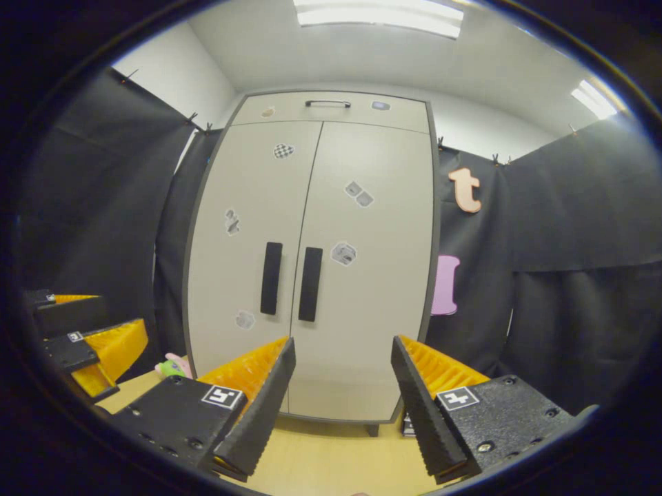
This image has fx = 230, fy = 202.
the point at [336, 415] distance from lens: 0.408 m
point-to-point distance the point at [458, 169]–the point at [443, 321]: 0.911 m
farther from viewpoint the point at [443, 165] vs the point at [276, 316]: the point at [443, 165]
